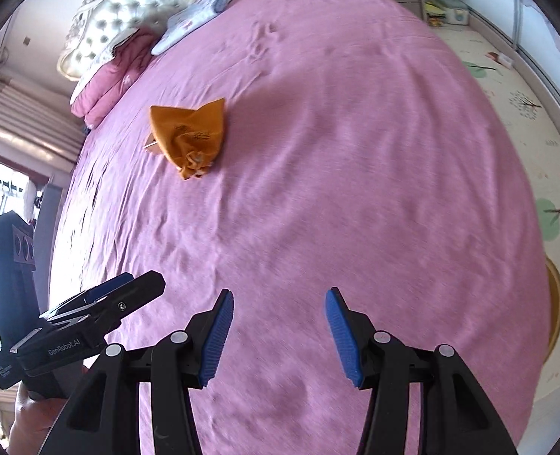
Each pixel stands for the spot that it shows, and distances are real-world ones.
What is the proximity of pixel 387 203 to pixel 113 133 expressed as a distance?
41.31 inches

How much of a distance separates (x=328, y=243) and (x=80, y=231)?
89.3 cm

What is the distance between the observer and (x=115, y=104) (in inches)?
39.84

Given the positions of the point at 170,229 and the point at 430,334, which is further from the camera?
the point at 170,229

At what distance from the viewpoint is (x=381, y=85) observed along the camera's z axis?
0.733ft

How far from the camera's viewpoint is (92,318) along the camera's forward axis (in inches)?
3.38

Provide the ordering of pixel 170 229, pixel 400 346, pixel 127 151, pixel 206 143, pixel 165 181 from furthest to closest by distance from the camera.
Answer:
1. pixel 127 151
2. pixel 165 181
3. pixel 170 229
4. pixel 206 143
5. pixel 400 346

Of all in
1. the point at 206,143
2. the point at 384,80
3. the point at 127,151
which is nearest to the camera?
the point at 384,80

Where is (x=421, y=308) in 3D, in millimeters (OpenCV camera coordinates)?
(119, 66, 157)

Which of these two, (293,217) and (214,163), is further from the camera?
(214,163)

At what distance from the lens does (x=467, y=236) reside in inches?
6.04

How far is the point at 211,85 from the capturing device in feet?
1.31

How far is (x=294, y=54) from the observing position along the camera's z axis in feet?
1.02

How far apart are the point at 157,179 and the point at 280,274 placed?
30.8cm

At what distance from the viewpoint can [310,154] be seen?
0.789ft

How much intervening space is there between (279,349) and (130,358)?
0.16 meters

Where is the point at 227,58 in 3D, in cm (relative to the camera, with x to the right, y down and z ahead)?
(-11.9, -39.2, 41.8)

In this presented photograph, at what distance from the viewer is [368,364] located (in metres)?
0.07

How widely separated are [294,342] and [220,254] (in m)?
0.13

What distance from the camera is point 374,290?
18.0cm

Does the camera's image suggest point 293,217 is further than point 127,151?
No

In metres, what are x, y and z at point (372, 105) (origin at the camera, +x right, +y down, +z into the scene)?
(0.106, -0.141, 0.222)

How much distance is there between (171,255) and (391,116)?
1.107ft
